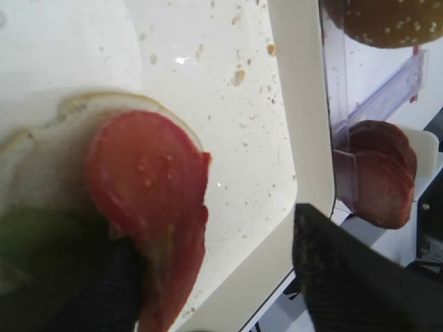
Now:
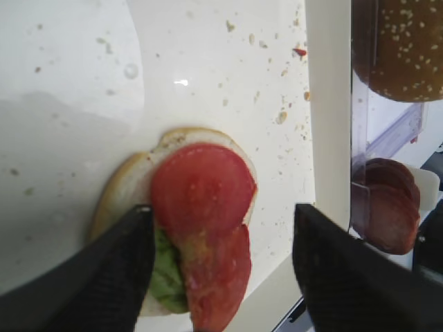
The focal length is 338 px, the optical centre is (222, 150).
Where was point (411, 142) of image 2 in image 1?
[410, 101]
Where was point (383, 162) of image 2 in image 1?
[372, 124]
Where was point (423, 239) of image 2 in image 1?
[428, 207]
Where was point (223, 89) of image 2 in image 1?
[148, 42]
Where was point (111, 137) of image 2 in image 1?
out of view
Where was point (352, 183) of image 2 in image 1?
[334, 151]
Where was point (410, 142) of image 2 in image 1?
[408, 102]
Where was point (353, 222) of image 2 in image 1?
[340, 194]
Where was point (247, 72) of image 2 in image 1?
[181, 19]
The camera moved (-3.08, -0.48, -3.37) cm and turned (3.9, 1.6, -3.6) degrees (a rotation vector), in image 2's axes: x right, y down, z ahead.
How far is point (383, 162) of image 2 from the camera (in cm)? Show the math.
Same point in image 1: (372, 124)
Lens distortion: small
Corrected for the turn = (372, 124) rotated by (-3.9, -1.6, 3.6) degrees = (361, 156)
Parallax in x = 361 - 383 = -22 px
Pixels from centre = 361 - 222 = 139 px
Depth = (focal length * move right - pixels from centre * move ahead) / parallax = (338 * (-3.08) - 139 * (-3.37)) / (-22) = (-1041.04 - (-468.43)) / (-22) = -572.61 / (-22) = 26.0 cm
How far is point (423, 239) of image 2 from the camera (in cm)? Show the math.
Same point in image 1: (428, 207)
Lens distortion: small
Corrected for the turn = (428, 207) rotated by (-3.9, -1.6, 3.6) degrees = (414, 242)
Parallax in x = 414 - 423 = -9 px, too small to triangulate
Depth by eye ≈ 40.0 cm
